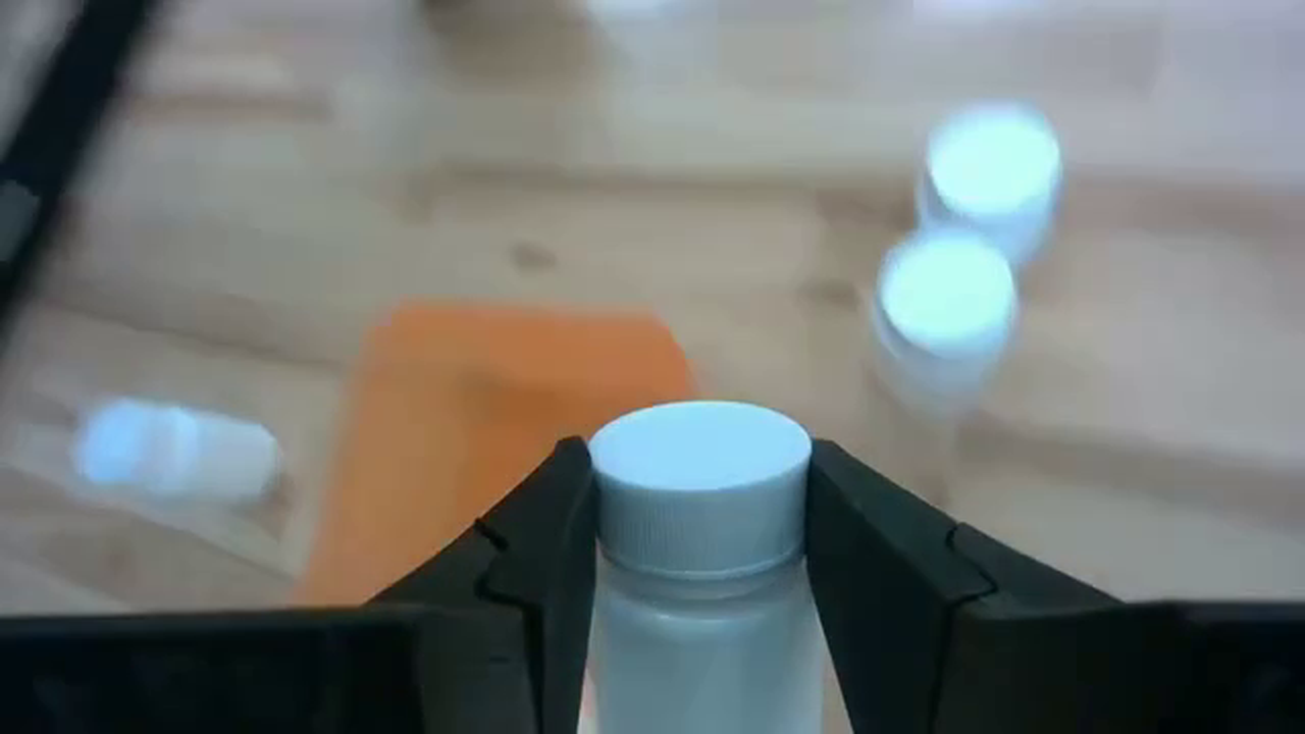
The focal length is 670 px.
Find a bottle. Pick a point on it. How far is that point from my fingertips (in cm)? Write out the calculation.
Where the fingertips would meet: at (713, 479), depth ≈ 10.9 cm
Bottle: at (989, 176), depth ≈ 20.0 cm
Forward = object depth - fingertip depth = 20.0 - 10.9 = 9.1 cm
Right of the fingertips ≈ 9.3 cm
Down from the fingertips ≈ -7.6 cm
Total distance = √(forward² + right² + down²) = √(9.1² + 9.3² + (-7.6)²) = 15.1 cm
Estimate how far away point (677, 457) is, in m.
0.100
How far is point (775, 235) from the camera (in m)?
0.287
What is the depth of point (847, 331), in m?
0.265
